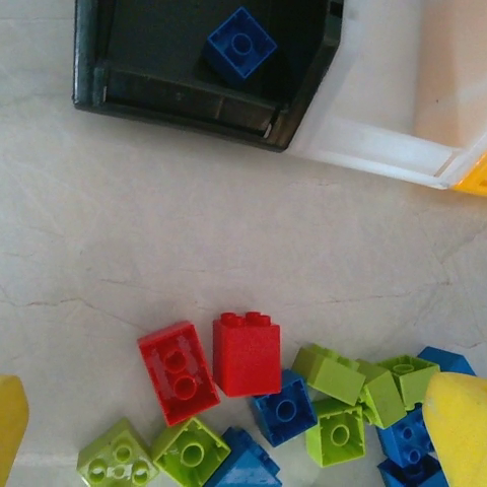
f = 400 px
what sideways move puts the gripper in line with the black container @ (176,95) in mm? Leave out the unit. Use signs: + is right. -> -24
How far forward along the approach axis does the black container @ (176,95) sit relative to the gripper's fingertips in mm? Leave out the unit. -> 151
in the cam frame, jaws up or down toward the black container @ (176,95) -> up
